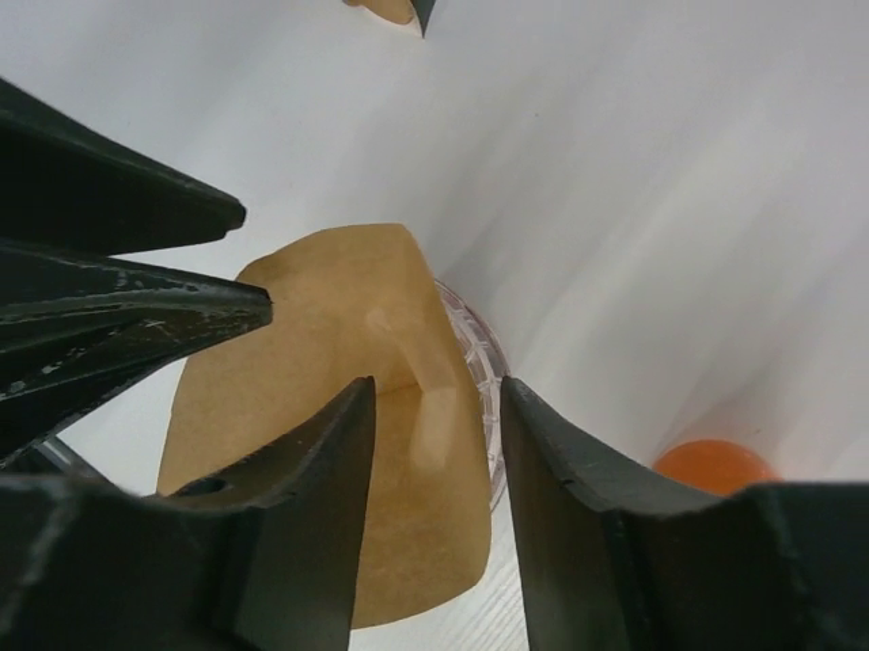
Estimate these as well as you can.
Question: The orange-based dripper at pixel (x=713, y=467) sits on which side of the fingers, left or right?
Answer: right

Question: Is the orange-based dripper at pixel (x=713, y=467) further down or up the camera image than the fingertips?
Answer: down

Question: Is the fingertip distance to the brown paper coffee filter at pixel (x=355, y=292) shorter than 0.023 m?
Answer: no

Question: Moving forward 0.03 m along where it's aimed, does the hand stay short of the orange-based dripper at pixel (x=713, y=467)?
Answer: yes

